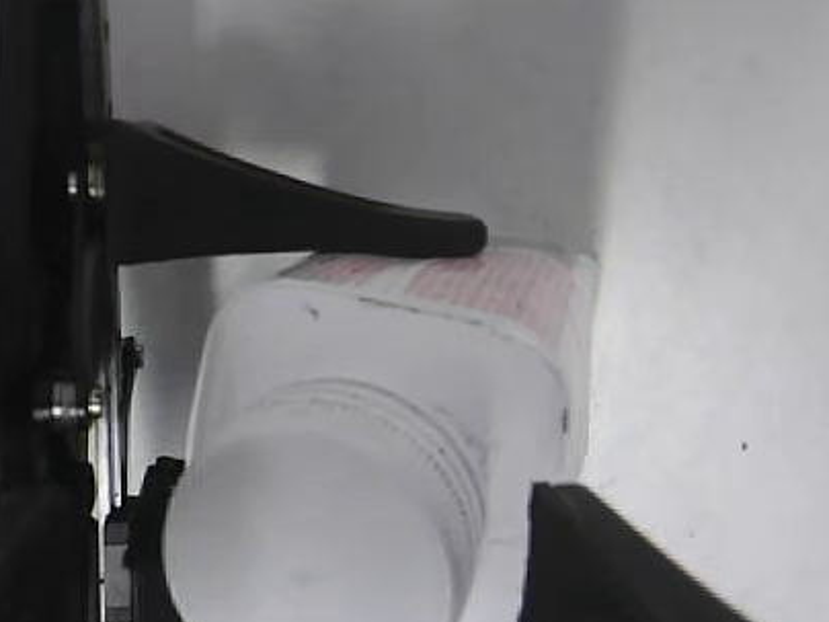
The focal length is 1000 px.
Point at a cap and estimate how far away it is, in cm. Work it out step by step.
Pixel: (317, 565)
Edge pixels: (167, 571), (450, 560)
Size in pixels = sqrt((450 - 167)^2 + (571 - 560)^2) = 283 px
Real size: about 3.6 cm
Distance from the camera = focal length * real size / size in pixels = 1000 * 3.6 / 283 = 12.7 cm
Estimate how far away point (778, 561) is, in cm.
23.5
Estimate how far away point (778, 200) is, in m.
0.21
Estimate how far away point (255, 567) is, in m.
0.12
